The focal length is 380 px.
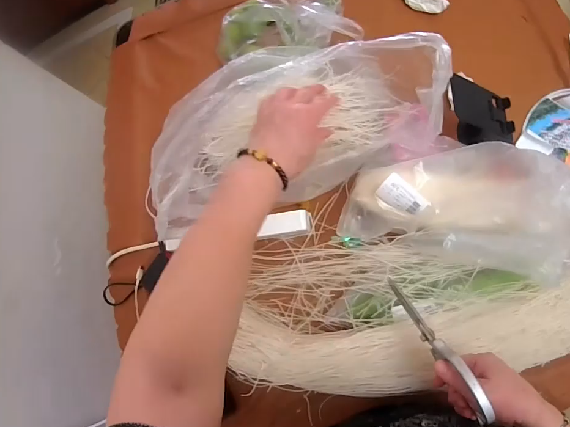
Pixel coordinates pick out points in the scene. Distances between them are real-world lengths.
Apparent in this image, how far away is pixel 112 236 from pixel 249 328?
327 millimetres

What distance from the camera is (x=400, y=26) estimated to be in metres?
0.612

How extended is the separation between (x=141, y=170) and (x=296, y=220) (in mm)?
290

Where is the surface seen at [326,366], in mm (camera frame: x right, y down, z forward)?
(50, 192, 444)

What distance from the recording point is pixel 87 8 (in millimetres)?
2051

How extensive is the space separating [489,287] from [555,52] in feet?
1.505

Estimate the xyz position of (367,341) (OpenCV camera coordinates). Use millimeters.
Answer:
(99, 157, 436)

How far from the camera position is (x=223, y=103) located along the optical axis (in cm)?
44.6

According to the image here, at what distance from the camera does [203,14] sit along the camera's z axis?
70.9cm

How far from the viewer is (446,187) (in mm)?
442

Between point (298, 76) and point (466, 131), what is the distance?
28.4 cm

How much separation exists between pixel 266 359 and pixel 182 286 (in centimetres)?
21.8

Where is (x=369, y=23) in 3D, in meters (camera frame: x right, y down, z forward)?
(0.149, -0.357, 0.629)

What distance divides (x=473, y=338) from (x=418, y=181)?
0.210m

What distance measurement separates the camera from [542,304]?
0.388m

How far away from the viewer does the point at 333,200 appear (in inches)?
22.05

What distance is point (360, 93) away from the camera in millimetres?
530

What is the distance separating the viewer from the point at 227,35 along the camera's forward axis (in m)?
0.626
